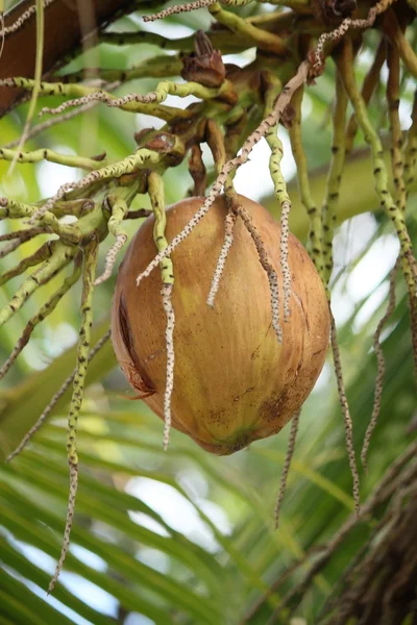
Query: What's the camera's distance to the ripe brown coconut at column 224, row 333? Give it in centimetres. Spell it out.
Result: One hundred fifteen centimetres.
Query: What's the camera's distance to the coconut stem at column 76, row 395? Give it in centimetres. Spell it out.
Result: One hundred ten centimetres.
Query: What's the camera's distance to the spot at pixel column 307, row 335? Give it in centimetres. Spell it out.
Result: One hundred nineteen centimetres.
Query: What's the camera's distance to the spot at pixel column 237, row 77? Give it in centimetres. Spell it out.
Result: One hundred thirty-three centimetres.
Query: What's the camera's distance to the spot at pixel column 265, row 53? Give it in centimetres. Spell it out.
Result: One hundred thirty-four centimetres.
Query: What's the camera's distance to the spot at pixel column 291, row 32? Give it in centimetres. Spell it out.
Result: One hundred thirty-six centimetres.
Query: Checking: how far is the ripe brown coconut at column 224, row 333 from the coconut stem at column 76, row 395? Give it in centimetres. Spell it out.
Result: Fourteen centimetres.
